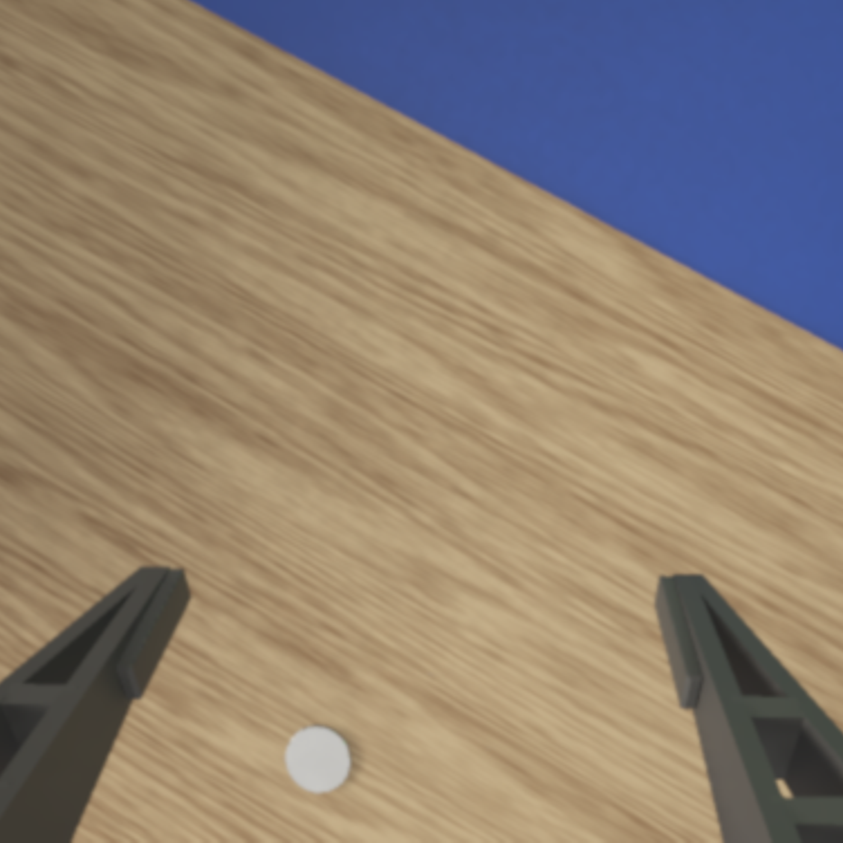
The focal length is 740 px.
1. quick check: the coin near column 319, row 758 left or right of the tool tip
Left
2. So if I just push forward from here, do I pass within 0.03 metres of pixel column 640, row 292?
No
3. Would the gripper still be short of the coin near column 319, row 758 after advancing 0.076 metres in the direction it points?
No
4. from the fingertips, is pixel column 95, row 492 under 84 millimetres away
No
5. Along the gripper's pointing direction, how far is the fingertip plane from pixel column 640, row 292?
119 millimetres
